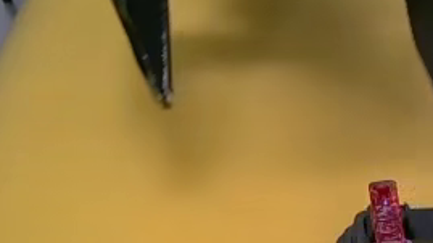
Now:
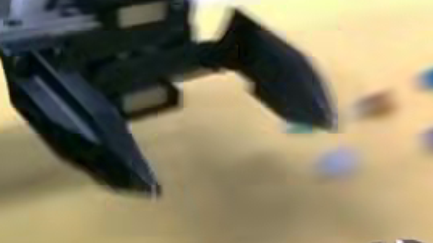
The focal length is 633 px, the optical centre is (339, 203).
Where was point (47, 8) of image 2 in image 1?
out of view
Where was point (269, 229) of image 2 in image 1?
out of view
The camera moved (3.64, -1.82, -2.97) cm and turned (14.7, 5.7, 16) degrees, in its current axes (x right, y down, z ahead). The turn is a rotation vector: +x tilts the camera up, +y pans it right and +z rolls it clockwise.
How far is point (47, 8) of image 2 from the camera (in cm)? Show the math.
Match in image 1: out of view, so can't triangulate
Depth: about 24.2 cm
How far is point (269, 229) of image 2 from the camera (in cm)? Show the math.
Match in image 1: out of view, so can't triangulate
Depth: about 26.1 cm
